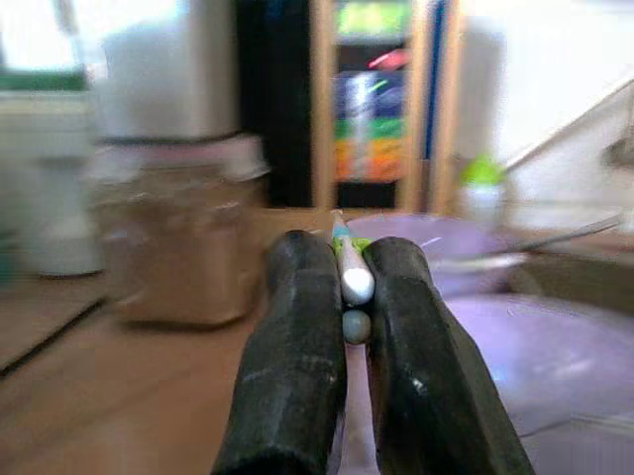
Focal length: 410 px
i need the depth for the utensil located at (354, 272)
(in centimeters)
8.1

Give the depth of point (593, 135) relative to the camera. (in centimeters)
52.9

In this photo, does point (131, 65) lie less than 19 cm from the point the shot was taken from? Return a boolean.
False

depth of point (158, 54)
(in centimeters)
25.7

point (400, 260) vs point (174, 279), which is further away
point (174, 279)

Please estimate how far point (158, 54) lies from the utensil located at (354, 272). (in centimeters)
24.3

